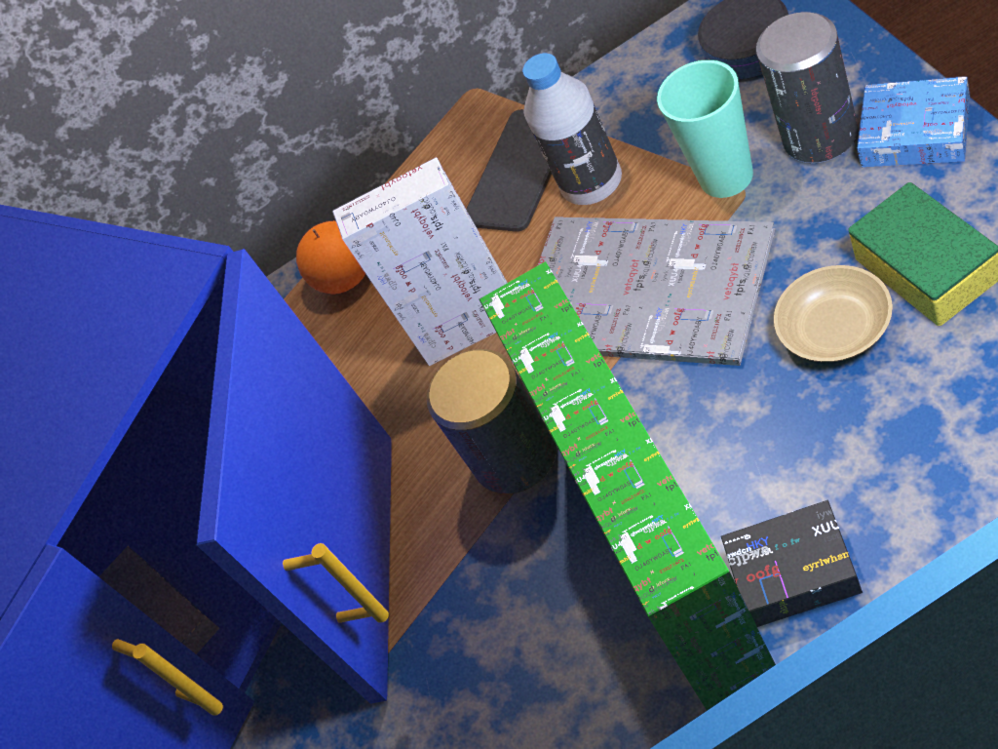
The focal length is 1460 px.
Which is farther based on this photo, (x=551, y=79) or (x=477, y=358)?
(x=551, y=79)

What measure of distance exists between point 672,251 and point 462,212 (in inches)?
7.93

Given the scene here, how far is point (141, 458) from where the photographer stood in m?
1.344

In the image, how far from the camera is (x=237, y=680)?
117.3cm

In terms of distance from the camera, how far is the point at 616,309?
1249 millimetres

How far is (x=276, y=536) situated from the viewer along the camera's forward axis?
39.40 inches

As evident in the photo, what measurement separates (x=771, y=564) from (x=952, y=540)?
0.129 metres

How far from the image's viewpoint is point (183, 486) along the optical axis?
1308mm

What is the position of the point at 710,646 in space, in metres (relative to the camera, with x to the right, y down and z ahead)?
(0.133, 0.170, 0.918)

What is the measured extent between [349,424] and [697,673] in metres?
0.377

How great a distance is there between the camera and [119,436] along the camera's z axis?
1004 millimetres

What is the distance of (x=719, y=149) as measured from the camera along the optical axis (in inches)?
48.49

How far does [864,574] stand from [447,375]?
13.65 inches

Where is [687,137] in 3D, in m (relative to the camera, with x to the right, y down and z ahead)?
(0.158, -0.198, 1.221)

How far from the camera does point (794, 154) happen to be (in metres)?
1.275

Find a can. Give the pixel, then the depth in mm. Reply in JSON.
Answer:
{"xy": [808, 87], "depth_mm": 1196}

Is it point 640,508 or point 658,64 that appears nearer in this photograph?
point 640,508

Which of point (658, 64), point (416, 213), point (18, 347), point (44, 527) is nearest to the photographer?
point (44, 527)
